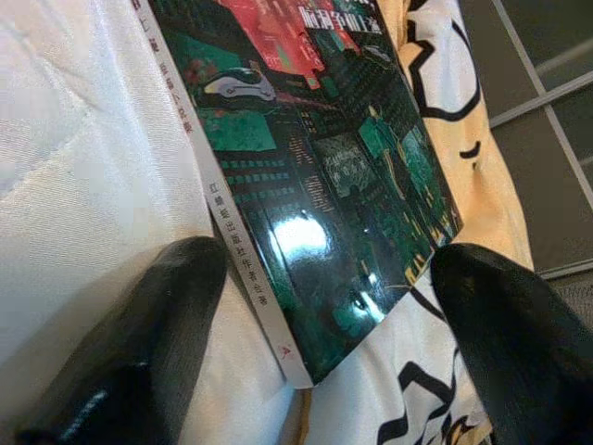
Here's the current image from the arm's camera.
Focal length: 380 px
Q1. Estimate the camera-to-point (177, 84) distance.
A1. It's 3.8 inches away.

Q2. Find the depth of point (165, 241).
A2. Estimated at 3.5 inches.

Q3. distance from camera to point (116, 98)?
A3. About 3.4 inches.

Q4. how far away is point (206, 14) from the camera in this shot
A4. About 4.3 inches from the camera.

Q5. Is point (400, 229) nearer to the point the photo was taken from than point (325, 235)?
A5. nope

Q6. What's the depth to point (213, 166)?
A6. 4.0 inches or so.

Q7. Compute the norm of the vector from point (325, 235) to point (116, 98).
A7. It's about 2.8 inches.

